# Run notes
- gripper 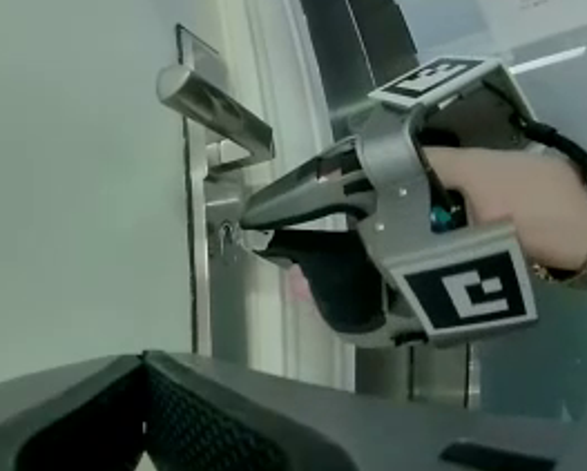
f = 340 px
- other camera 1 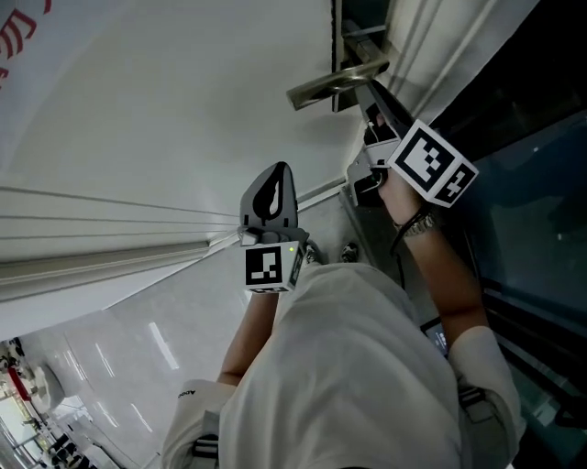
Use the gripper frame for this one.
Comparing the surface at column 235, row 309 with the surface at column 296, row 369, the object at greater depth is the surface at column 296, row 369.
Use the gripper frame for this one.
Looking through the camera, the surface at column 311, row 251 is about 23 centimeters away.
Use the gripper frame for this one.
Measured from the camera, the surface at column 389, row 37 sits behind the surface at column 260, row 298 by 38 centimeters.
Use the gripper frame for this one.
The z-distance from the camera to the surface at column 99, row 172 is 17 centimeters.
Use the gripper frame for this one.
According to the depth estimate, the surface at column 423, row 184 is 17 centimeters from the camera.
